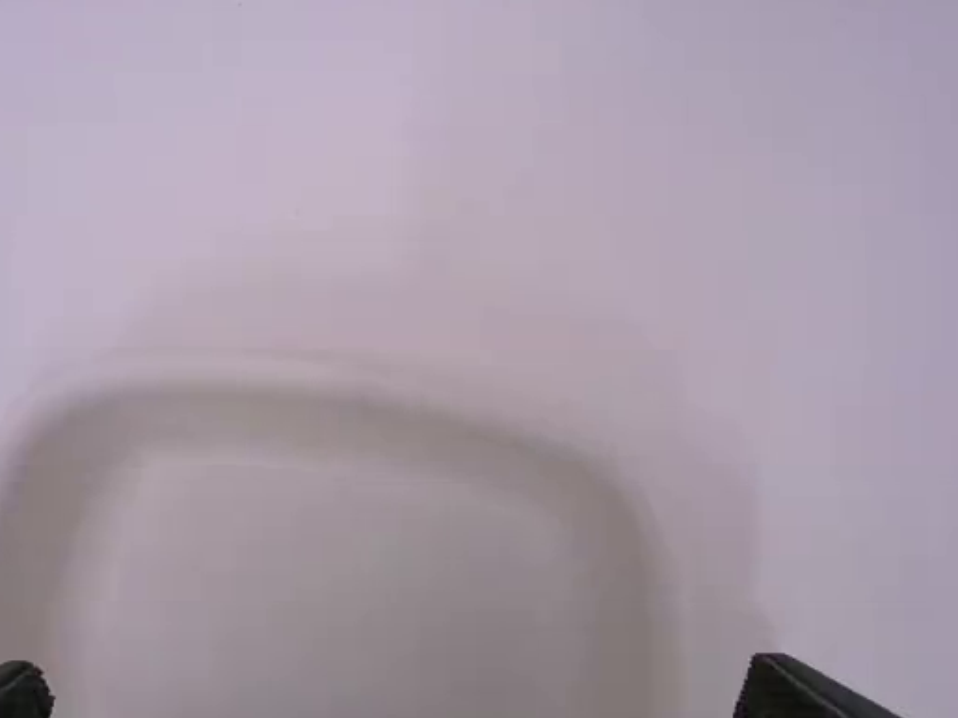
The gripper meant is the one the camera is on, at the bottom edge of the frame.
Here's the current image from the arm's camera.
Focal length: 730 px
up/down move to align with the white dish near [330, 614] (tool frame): 72 millimeters down
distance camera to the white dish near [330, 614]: 219 millimeters
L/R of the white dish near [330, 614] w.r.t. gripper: left
